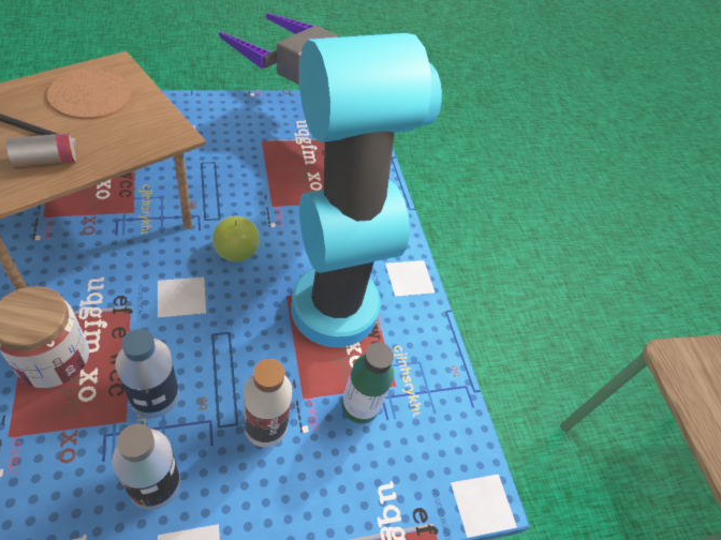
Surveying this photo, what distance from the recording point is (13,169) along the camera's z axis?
607mm

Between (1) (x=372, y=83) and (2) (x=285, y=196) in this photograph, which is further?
(2) (x=285, y=196)

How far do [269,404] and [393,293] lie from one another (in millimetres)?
294

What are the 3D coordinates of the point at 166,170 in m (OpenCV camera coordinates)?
(-0.303, -0.155, 0.866)

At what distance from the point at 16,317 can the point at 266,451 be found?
300 millimetres

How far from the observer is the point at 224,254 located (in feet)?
2.451

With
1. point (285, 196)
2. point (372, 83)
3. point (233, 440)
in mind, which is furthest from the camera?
point (285, 196)

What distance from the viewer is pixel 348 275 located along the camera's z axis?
2.092ft

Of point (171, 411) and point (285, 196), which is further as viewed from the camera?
point (285, 196)

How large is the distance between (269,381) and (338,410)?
0.164 metres

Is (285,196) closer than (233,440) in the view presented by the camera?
No

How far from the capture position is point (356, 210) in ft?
1.857

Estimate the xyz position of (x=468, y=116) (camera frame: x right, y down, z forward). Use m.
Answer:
(0.478, -0.684, 2.474)

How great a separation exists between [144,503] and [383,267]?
434 millimetres

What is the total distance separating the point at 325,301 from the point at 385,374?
13.9cm

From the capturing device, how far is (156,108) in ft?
2.313

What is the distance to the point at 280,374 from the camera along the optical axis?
0.539 metres

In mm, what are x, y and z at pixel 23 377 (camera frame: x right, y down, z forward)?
(-373, 119, 610)

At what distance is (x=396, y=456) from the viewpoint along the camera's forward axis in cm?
64.8

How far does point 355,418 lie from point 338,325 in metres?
0.117

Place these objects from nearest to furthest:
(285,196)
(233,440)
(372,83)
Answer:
(372,83) < (233,440) < (285,196)

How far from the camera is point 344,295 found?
66.9 cm

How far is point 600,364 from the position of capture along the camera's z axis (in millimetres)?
1773
